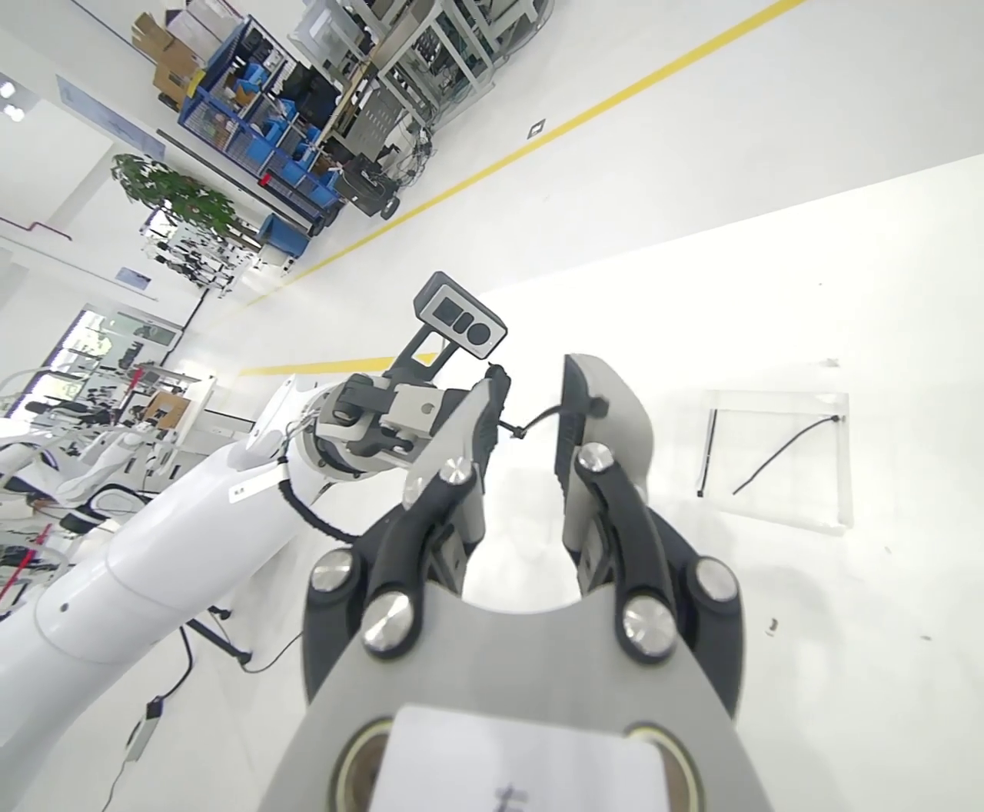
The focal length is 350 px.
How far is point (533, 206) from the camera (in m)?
1.953
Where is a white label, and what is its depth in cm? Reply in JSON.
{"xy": [446, 760], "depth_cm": 4.5}
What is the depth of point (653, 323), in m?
0.405
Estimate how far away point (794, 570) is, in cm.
25.0
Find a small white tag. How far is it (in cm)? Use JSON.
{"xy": [247, 489], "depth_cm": 21.4}
